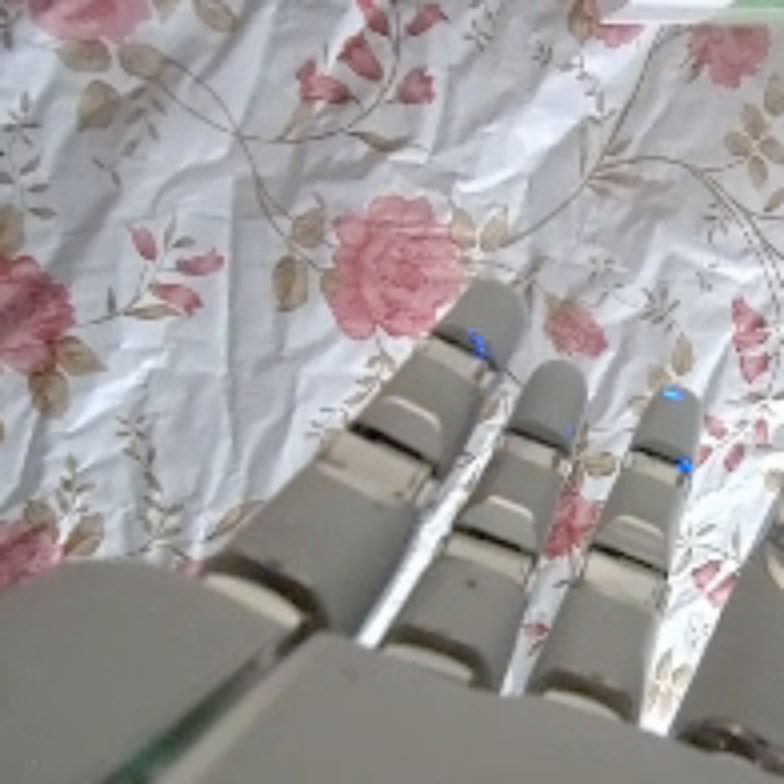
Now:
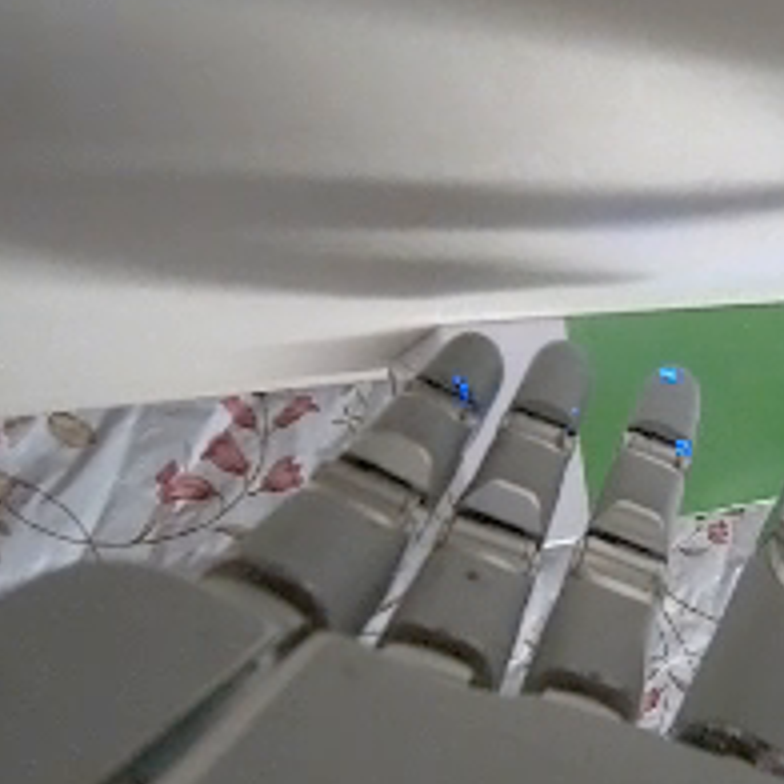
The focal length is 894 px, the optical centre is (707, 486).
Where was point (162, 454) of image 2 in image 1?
[300, 49]
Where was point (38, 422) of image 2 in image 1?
out of view
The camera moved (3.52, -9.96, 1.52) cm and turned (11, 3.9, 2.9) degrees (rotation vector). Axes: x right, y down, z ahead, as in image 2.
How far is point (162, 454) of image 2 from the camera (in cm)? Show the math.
In image 1: (300, 49)
Lens distortion: small, but non-square pixels can throw off triangulation
Depth by eye ≈ 50.3 cm
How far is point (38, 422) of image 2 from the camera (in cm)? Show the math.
In image 1: out of view, so can't triangulate
Depth by eye ≈ 47.6 cm
